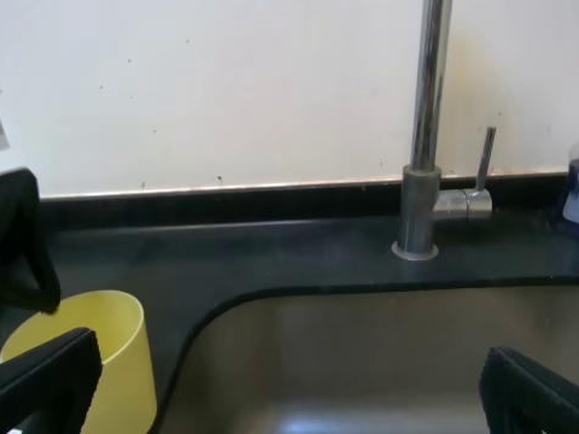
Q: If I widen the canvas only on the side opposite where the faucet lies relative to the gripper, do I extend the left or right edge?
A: Left.
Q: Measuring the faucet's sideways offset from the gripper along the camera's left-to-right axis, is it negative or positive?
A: Positive.
